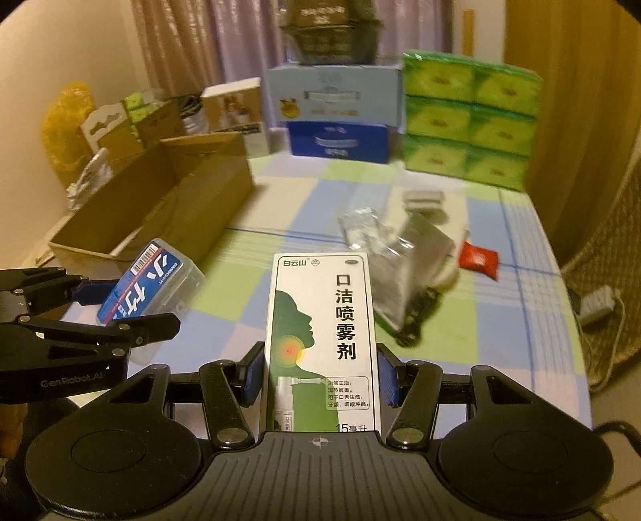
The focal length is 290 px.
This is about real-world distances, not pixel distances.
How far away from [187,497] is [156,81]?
7.317 feet

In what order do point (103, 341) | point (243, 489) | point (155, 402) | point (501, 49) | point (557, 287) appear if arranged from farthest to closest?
point (501, 49) > point (557, 287) > point (103, 341) > point (155, 402) > point (243, 489)

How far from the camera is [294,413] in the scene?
0.11 metres

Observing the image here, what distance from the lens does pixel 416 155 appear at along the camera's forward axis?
0.55 m

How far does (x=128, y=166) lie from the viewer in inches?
18.25

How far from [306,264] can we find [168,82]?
2120mm

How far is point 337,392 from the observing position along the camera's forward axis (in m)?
0.12

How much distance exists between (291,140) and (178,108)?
1.07 meters

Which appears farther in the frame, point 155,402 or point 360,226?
point 360,226

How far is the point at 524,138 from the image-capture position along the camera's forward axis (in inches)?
16.75

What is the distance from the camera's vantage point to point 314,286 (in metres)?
0.14

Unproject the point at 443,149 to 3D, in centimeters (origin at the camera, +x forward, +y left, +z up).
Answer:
(51.9, -24.3, 25.1)

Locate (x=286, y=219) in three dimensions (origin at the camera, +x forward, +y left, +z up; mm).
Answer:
(503, 58, 98)

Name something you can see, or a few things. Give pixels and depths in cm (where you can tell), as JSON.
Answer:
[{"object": "small grey box", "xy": [422, 200], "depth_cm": 43.4}, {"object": "cardboard box", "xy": [160, 200]}, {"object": "red packet", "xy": [478, 259], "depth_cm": 38.2}]

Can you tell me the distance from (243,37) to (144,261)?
167.7 cm

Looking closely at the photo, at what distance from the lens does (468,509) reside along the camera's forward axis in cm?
3.4

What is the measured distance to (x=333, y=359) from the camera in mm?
125

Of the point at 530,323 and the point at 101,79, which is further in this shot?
the point at 101,79
